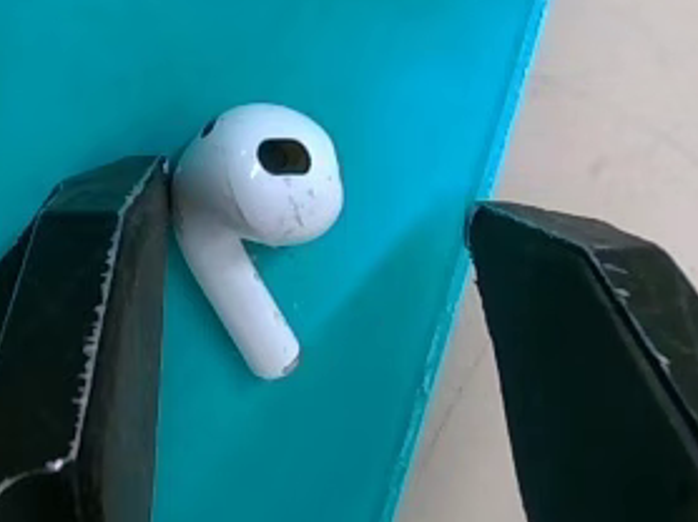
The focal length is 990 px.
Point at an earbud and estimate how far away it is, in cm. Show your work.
Position in the image: (259, 176)
Endpoints: (220, 319), (281, 109)
Apparent size = √((281 − 220)² + (319 − 109)²) = 219 px
Real size ≈ 2.4 cm
Distance from the camera = focal length × real size ÷ apparent size = 990 × 2.4 ÷ 219 = 10.8 cm
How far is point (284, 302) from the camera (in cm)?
11.4
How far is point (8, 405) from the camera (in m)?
0.063
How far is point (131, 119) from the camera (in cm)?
10.6
